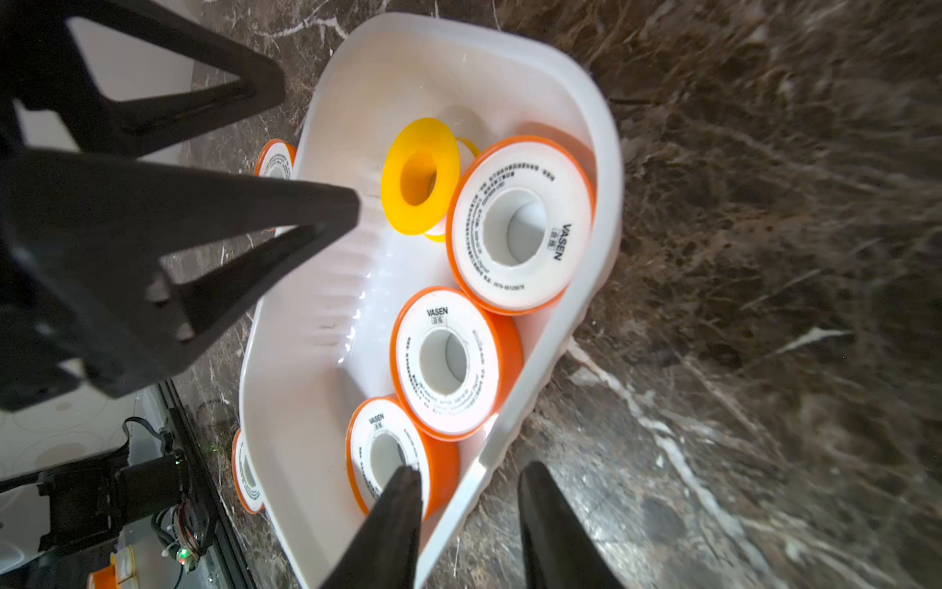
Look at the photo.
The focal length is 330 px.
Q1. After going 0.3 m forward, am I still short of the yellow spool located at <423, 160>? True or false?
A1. False.

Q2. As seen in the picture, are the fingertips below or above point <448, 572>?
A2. Above.

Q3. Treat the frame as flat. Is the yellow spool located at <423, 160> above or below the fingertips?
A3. Above.

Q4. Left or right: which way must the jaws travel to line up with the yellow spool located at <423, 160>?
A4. left

